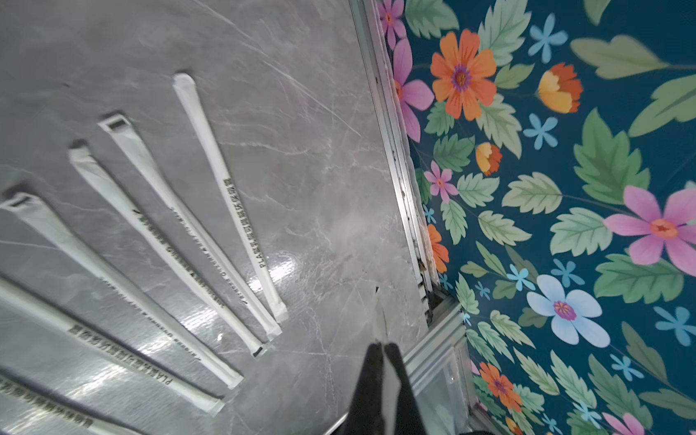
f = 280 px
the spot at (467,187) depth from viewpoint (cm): 35.4
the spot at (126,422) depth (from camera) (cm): 27.9
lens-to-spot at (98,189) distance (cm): 22.7
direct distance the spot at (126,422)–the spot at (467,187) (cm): 41.7
